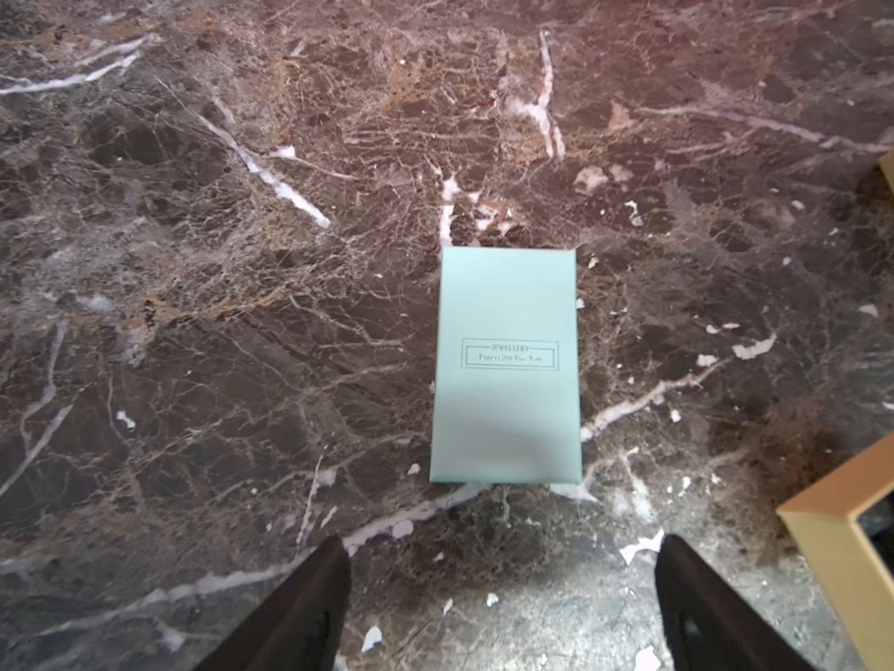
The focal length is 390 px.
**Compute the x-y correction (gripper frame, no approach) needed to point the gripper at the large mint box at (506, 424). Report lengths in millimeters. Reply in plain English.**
3 mm right and 2 mm up, roughly.

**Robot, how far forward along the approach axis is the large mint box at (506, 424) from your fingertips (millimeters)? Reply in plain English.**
45 mm ahead.

